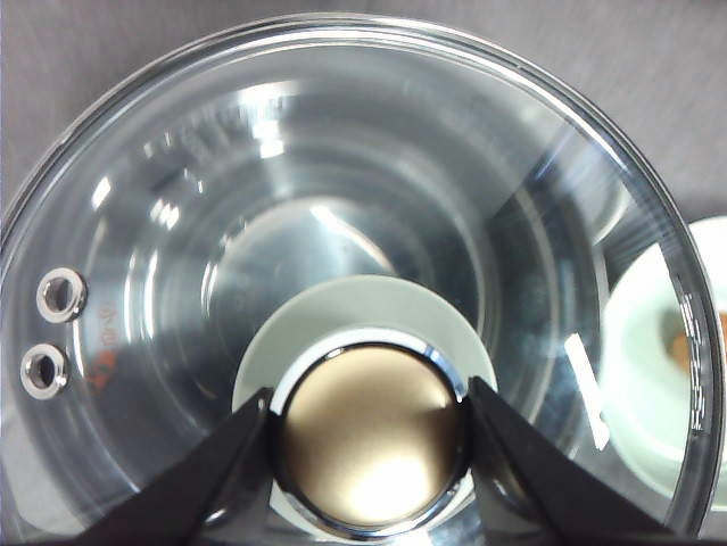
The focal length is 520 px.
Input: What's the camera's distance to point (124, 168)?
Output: 17.3 cm
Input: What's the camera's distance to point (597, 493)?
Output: 7.1 cm
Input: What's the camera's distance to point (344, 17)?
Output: 15.9 cm
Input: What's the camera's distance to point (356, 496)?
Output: 9.9 cm
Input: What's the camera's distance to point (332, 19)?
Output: 15.9 cm
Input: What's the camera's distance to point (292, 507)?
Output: 7.7 cm
